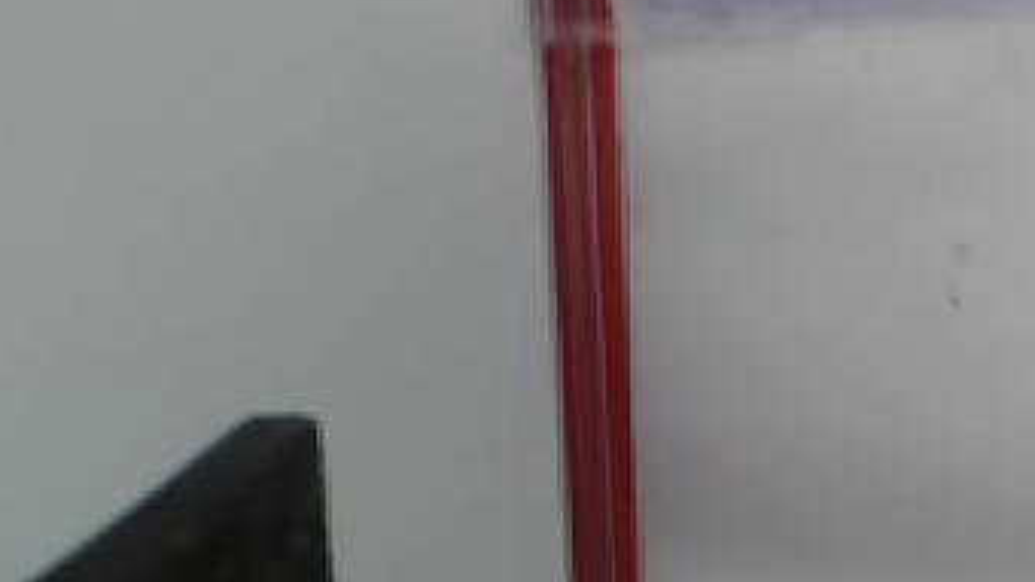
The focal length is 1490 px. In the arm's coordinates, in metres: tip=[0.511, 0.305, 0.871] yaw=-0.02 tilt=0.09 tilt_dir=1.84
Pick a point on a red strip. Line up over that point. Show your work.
Red strip: at (582, 278)
Spot straight below the gripper: (717, 165)
Gap right in the picture ≈ -0.021 m
Gap up in the picture ≈ -0.018 m
Picture right, in the arm's axes = (cos(yaw), sin(yaw)) = (cos(-0.02), sin(-0.02)) = (1.000, -0.020)
Picture up, in the arm's axes = (-sin(yaw), cos(yaw)) = (0.020, 1.000)
Move = gap right × picture right + gap up × picture up = -0.021 × (1.000, -0.020) + (-0.018) × (0.020, 1.000) = (-0.021, -0.018) m
Goal = tip + move = (0.511, 0.305) + (-0.021, -0.018) = (0.490, 0.287) m
Length of the move = √((-0.021)² + (-0.018)²) = 0.028 m
Lined up already (within 0.02 m)? 0.028 ≥ 0.02, so no
